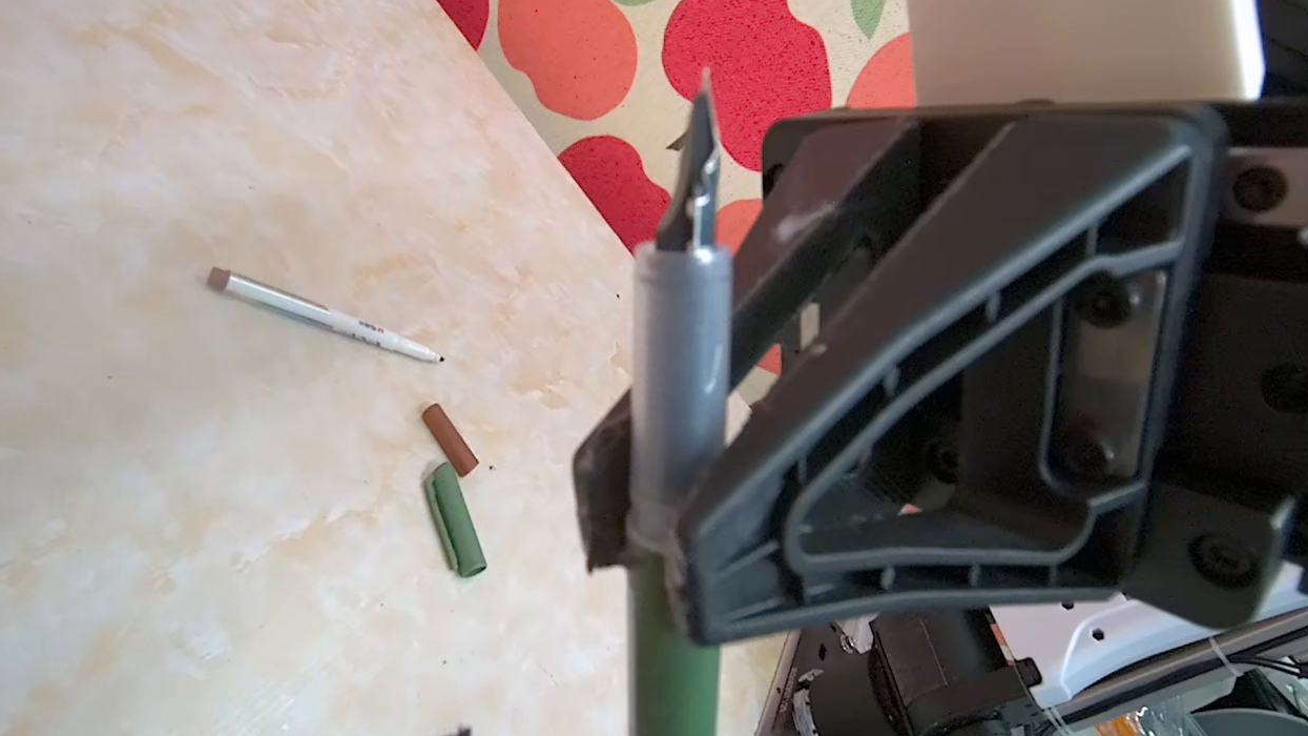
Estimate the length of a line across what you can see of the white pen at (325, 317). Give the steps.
Actual span ≈ 12.9 cm
Edge pixels: (209, 275), (442, 359)
Span in the image = √((442 − 209)² + (359 − 275)²) = 248 px
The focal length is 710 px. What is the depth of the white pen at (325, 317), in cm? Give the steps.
Depth = focal length × actual span / span in the image = 710 × 12.9 / 248 = 36.9 cm
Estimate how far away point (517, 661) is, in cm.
35.6
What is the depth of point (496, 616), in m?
0.362
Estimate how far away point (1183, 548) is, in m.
0.103
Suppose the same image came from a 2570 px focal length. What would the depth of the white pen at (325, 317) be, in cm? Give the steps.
Depth = focal length × actual span / span in the image = 2570 × 12.9 / 248 = 133.7 cm
